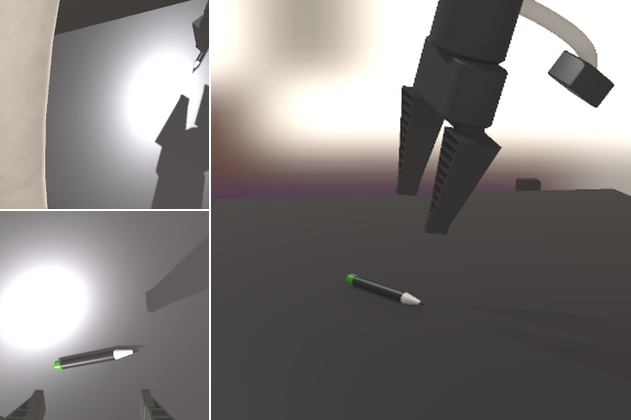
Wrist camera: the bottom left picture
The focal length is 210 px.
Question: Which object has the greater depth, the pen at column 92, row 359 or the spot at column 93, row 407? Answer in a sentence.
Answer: In terms of distance to the camera, between the pen at column 92, row 359 and the spot at column 93, row 407 the larger belongs to the spot at column 93, row 407.

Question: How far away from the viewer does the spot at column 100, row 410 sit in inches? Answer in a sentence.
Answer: The estimated depth of the spot at column 100, row 410 from the camera is 9.9 inches.

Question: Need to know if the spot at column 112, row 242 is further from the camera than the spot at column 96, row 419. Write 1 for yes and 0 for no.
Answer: 0

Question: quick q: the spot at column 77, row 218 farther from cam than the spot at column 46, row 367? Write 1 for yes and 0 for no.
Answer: 0

